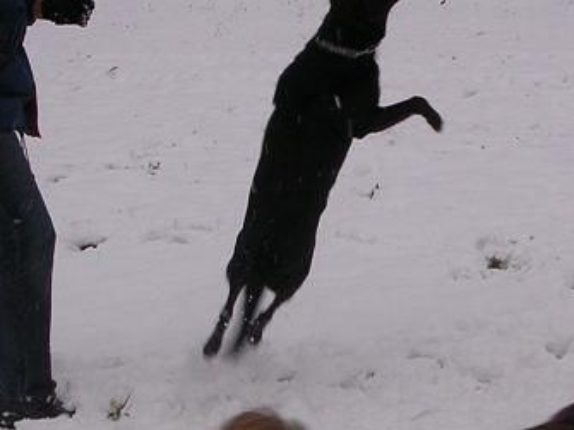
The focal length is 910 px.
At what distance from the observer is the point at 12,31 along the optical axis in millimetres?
3690

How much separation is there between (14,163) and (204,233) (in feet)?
8.83

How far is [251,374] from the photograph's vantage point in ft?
14.5

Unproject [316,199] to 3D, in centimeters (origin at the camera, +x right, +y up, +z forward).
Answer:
(14, 7, 440)

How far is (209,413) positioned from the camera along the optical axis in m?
4.07

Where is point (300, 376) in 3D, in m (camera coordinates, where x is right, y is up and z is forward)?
(0.07, -0.78, 4.39)

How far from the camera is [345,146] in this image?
176 inches

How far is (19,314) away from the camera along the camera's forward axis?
12.8 feet

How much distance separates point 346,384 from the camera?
4271 mm

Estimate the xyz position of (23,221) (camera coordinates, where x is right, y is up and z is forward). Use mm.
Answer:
(-1061, -30, 3785)

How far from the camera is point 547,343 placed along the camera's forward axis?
4.30m

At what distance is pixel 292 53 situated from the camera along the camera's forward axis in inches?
455

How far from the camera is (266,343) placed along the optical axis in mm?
4745
